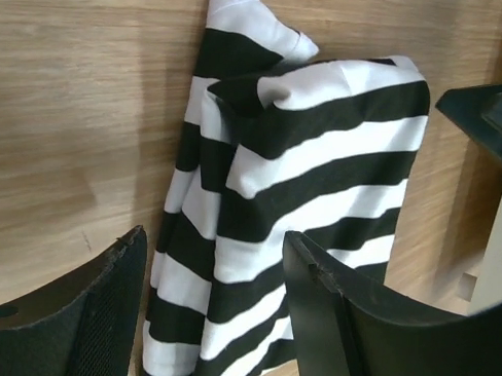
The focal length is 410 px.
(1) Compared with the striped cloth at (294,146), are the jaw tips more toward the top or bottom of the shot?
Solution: The jaw tips are closer to the bottom edge than the striped cloth at (294,146).
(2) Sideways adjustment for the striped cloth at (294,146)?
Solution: The sideways correction needed to align the end effector with the striped cloth at (294,146) is 3.1 centimeters to the right.
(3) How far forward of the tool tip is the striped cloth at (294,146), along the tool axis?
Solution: Looking down the gripper's axis, the fingertips are behind the striped cloth at (294,146) by 3.5 centimeters.
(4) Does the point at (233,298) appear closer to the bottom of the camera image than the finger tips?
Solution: Yes.
